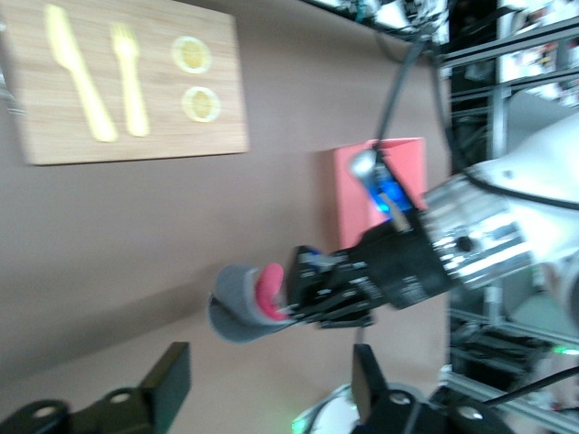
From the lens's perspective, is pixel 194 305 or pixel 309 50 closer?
pixel 194 305

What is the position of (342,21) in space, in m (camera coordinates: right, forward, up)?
(0.128, 0.857, 0.471)

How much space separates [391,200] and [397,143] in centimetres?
64.9

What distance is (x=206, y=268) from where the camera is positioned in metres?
0.641

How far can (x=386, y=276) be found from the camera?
33.2cm

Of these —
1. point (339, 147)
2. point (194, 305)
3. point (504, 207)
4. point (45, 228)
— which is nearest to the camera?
point (504, 207)

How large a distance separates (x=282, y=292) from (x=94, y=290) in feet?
0.998

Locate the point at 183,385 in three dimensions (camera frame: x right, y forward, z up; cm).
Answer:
(-4.4, 14.5, -7.0)

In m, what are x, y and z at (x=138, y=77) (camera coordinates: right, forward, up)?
(-0.227, 0.537, 0.210)

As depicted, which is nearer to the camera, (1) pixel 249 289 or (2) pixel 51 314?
(1) pixel 249 289

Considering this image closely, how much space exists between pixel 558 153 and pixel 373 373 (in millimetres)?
274

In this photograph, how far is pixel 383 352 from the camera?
3.487ft

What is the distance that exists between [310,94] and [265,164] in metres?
0.206

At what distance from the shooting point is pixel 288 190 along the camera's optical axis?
76.8 centimetres

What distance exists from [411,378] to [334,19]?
3.680 feet

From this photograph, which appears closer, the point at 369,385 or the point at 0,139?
the point at 369,385

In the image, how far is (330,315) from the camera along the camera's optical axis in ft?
1.225

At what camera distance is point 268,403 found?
29.92 inches

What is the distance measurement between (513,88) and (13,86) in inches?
70.78

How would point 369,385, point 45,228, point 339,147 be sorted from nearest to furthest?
1. point 369,385
2. point 45,228
3. point 339,147

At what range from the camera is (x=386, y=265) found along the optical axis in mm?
331

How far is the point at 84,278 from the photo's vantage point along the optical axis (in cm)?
50.8

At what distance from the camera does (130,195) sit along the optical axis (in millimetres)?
545
